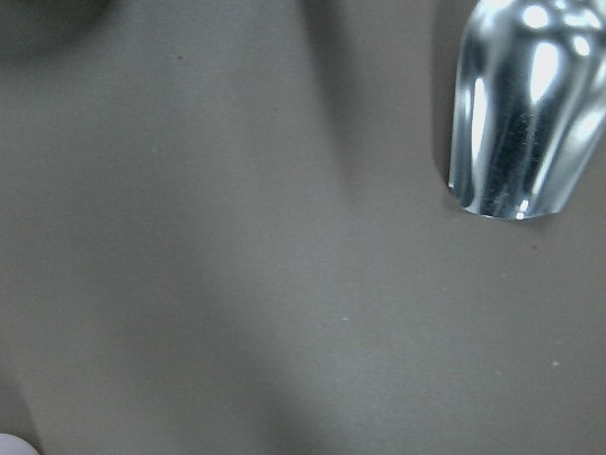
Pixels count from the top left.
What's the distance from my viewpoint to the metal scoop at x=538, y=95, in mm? around 296 mm
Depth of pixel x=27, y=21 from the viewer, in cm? around 31.5 cm
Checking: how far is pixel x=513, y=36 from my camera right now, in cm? around 29.1 cm
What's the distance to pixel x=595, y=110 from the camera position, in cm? around 30.2 cm
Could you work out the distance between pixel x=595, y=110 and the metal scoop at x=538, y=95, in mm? around 38 mm
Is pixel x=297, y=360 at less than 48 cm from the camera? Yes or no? yes
